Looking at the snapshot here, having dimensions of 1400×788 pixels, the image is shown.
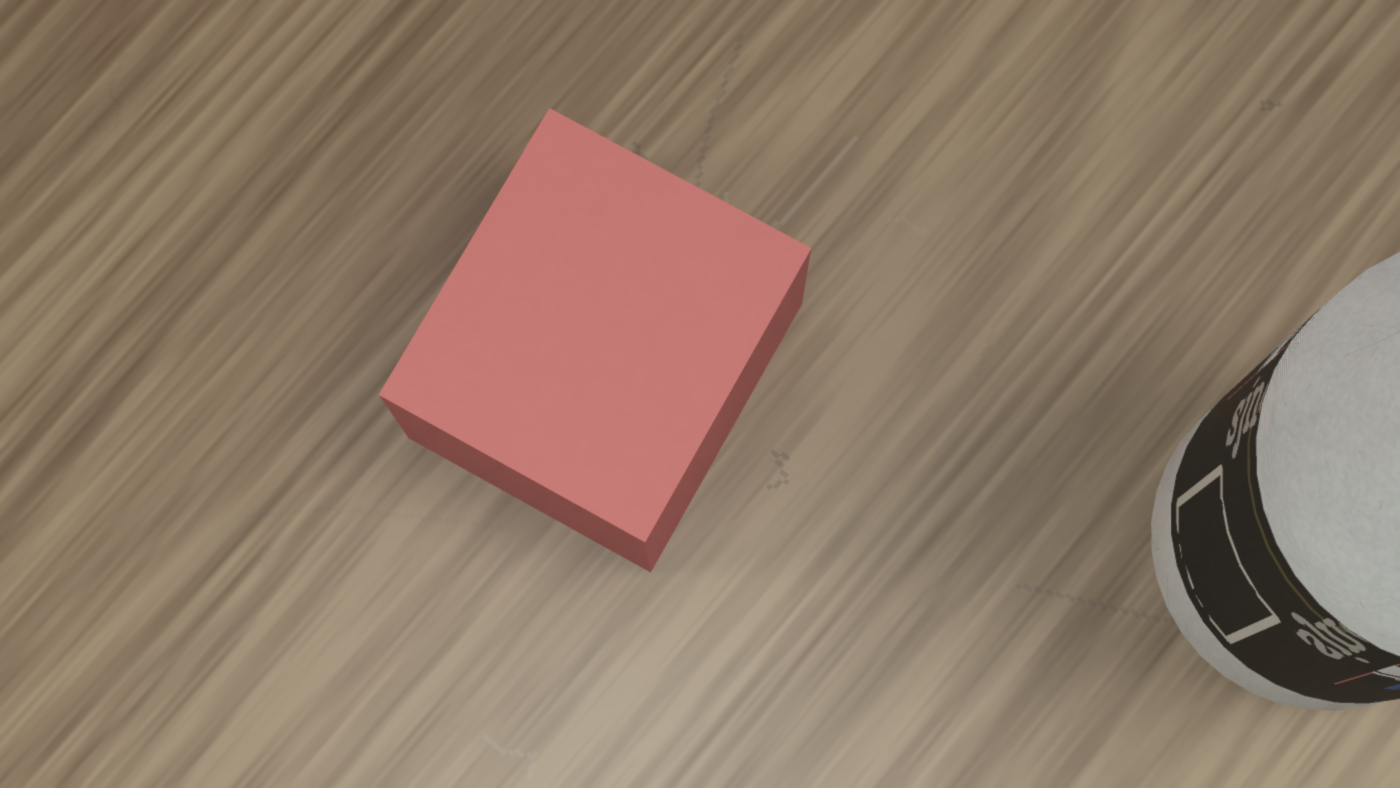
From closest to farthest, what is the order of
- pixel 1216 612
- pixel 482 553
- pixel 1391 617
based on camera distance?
pixel 1391 617
pixel 1216 612
pixel 482 553

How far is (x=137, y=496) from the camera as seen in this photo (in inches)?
13.16

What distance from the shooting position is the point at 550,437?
0.304 metres

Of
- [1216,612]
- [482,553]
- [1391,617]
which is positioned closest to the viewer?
[1391,617]

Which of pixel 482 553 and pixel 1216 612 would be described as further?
pixel 482 553

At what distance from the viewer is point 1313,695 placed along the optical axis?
311 millimetres

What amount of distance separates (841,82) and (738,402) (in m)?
0.054

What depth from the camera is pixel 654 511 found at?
0.302 meters

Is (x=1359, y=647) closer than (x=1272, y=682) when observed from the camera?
Yes

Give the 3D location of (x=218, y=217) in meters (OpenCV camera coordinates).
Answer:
(-0.070, -0.026, 0.342)

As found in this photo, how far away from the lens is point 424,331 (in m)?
0.307

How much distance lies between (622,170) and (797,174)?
41 mm

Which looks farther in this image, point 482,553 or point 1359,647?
point 482,553

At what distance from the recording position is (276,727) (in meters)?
0.328

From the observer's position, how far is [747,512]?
334mm

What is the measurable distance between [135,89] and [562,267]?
8.1cm

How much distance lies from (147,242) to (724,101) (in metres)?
0.087

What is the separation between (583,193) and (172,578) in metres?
0.082

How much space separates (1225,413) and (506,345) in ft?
0.304

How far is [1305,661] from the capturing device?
0.291 meters

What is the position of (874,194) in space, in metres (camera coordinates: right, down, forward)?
(0.025, -0.029, 0.343)

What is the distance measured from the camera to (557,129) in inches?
12.30

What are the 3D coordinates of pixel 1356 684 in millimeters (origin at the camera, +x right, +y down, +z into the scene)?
(82, 36, 291)
